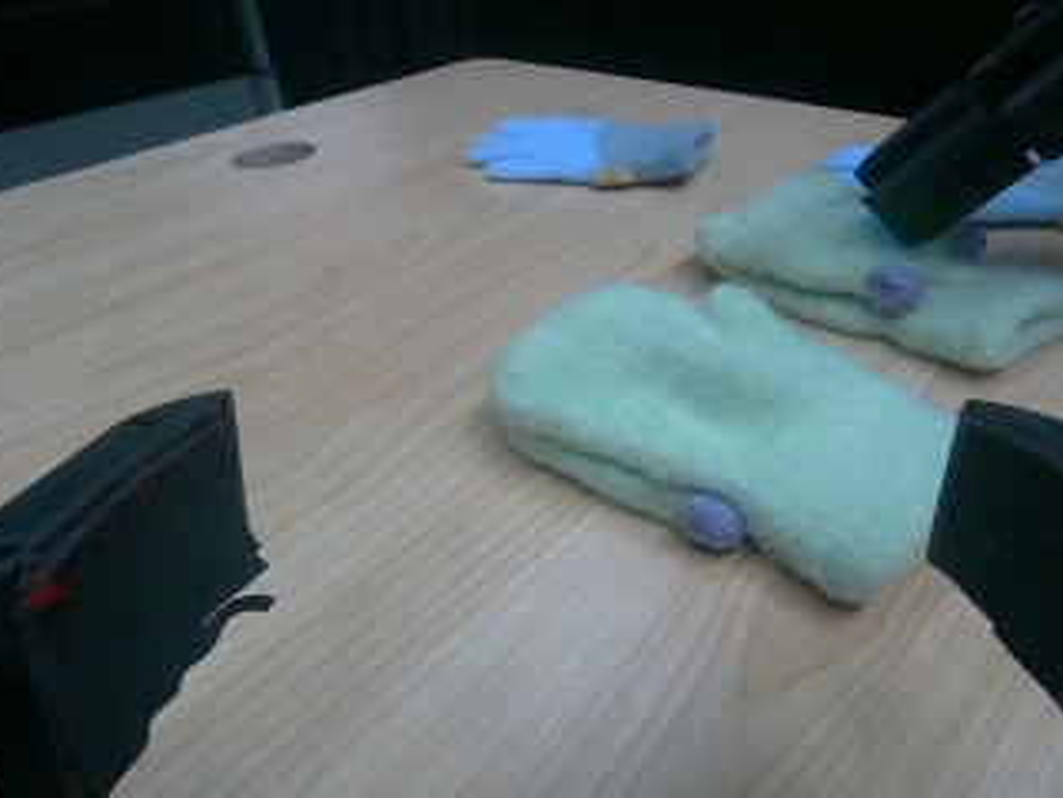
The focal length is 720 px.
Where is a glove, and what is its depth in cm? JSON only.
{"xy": [666, 397], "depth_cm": 18.3}
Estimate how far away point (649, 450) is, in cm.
17.2
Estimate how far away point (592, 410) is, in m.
0.179
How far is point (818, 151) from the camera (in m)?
0.377
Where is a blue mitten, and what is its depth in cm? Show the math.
Location: (602, 154)
Edge pixels: (470, 148), (709, 154)
Span in the image = sqrt((709 - 470)**2 + (154 - 148)**2) = 239 px
Actual span ~ 12.8 cm
Distance from the camera = focal length * actual span / span in the image = 720 * 12.8 / 239 = 38.6 cm
